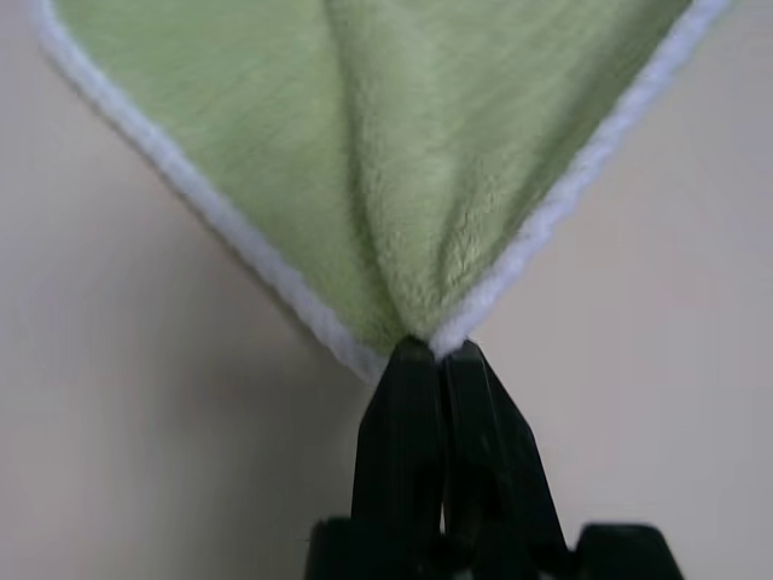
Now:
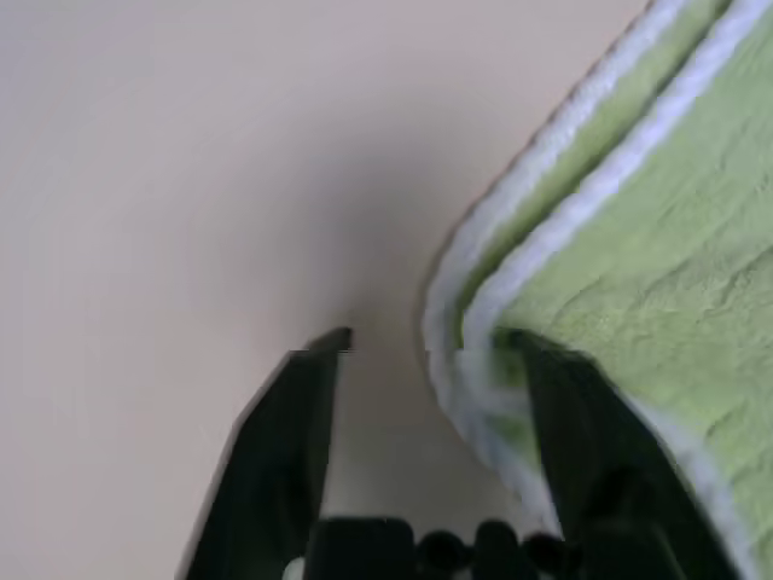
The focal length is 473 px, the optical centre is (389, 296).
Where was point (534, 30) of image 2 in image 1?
out of view
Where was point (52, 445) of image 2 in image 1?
out of view
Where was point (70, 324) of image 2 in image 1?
out of view
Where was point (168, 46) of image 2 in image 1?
out of view
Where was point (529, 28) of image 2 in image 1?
out of view
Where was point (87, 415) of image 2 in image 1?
out of view
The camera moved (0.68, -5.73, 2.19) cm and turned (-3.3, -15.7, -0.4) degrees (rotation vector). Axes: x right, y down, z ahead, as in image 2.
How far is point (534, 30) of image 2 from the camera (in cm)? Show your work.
In image 1: out of view, so can't triangulate
Depth ≈ 15.9 cm
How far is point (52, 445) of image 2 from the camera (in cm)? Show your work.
In image 1: out of view, so can't triangulate
Depth ≈ 18.1 cm
